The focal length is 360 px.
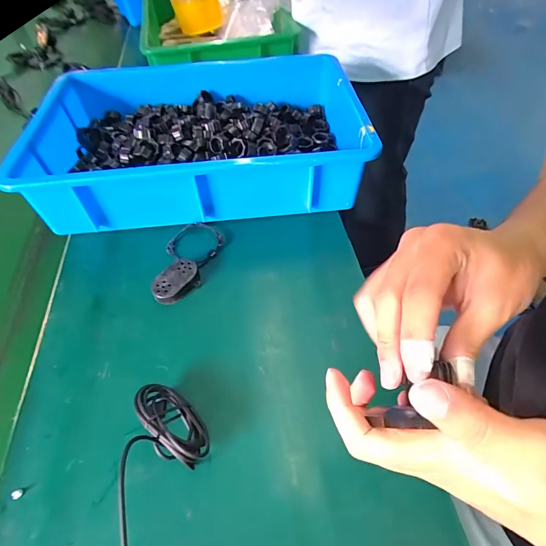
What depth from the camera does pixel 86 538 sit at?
0.262 meters

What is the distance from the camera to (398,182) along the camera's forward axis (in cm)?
84.8

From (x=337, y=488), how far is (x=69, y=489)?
0.676 feet

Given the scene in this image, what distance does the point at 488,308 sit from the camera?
19.7cm

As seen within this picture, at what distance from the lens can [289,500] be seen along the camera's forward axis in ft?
0.906

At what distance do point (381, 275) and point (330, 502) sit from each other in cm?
18.1

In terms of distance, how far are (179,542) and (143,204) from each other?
32.5 cm

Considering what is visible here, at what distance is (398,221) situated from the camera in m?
0.964

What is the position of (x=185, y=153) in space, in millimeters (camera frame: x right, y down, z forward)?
(-111, -152, 456)

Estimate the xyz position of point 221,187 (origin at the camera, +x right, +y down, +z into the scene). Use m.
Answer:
(-0.059, -0.097, 0.407)

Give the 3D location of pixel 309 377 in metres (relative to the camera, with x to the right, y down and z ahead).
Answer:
(0.033, 0.094, 0.328)

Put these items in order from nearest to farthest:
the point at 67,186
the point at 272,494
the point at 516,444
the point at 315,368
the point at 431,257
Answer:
the point at 516,444 < the point at 431,257 < the point at 272,494 < the point at 315,368 < the point at 67,186

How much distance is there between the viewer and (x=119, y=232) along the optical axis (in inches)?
17.75

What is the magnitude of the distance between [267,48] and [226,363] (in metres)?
0.557

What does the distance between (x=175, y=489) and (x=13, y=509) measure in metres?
0.121

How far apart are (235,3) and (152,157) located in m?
0.431

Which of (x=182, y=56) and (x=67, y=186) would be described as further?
(x=182, y=56)

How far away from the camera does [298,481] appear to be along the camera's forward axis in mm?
283

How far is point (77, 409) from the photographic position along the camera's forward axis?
0.316 metres

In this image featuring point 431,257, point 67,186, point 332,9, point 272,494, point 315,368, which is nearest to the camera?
point 431,257

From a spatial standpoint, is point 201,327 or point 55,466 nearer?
point 55,466

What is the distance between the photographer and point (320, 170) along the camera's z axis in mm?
393

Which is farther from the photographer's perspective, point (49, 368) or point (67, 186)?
point (67, 186)
